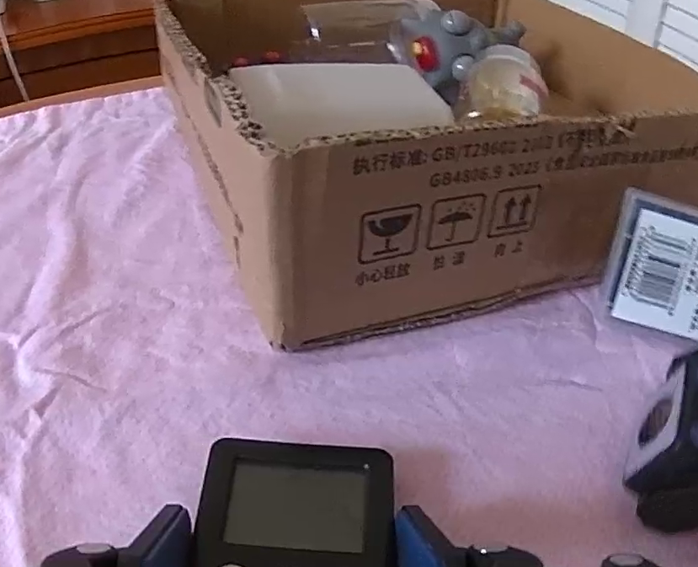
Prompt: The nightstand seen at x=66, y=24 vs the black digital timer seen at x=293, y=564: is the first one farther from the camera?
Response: yes

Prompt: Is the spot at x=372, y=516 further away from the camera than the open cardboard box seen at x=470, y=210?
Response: no

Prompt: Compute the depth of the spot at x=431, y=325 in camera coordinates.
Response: 23.1 cm

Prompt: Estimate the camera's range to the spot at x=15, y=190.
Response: 29.1 cm

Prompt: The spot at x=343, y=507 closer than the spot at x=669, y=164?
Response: yes

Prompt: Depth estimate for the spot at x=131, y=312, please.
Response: 22.5 cm

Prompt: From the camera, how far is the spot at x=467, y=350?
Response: 22.2 cm

